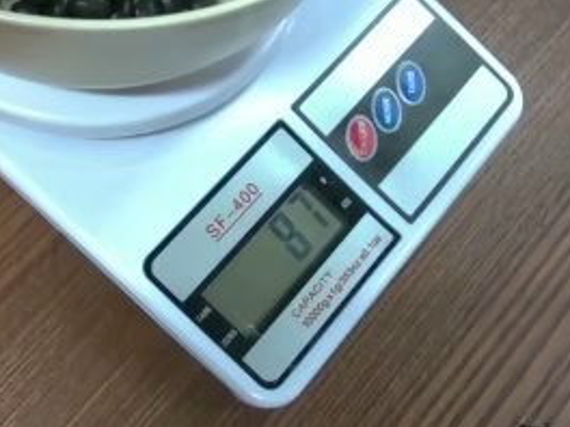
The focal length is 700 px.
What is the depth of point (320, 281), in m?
0.222
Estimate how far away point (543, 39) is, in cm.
28.1
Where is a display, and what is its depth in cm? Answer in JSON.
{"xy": [283, 251], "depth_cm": 22.1}
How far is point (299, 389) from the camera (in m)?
0.214
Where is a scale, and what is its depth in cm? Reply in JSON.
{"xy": [251, 184], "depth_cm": 22.3}
